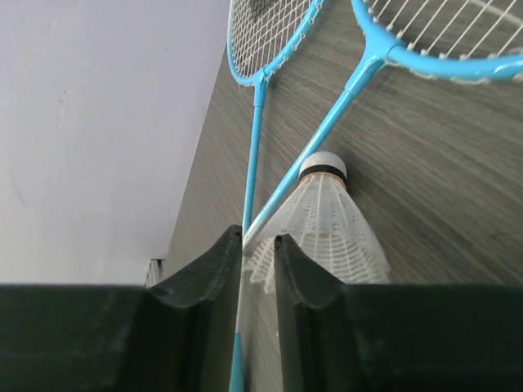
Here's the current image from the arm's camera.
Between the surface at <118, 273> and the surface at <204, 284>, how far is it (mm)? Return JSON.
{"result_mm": 631}
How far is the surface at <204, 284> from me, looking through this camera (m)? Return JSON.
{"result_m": 0.081}
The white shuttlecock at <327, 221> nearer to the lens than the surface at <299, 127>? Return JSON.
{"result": true}
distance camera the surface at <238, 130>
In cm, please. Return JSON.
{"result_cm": 31.8}
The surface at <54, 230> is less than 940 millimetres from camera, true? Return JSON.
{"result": true}
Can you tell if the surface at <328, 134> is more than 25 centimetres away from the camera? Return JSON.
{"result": false}
